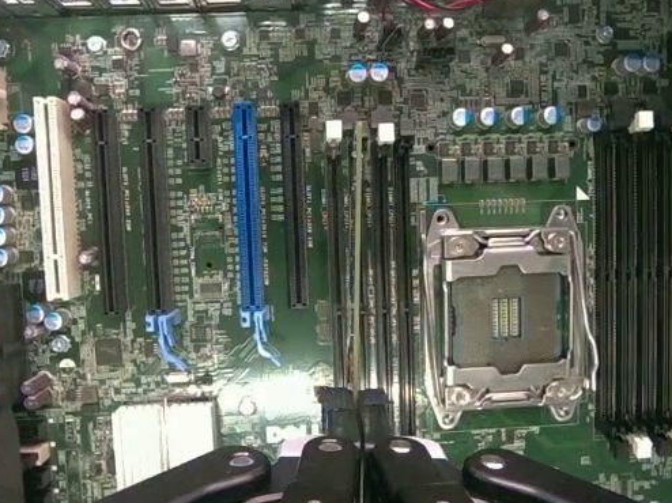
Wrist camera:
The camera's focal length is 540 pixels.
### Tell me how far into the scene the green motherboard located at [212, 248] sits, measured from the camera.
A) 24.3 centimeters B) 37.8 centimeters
A

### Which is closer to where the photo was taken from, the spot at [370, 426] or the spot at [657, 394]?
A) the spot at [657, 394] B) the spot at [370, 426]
B

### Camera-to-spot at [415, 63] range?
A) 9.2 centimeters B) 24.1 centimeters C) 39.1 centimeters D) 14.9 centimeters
B

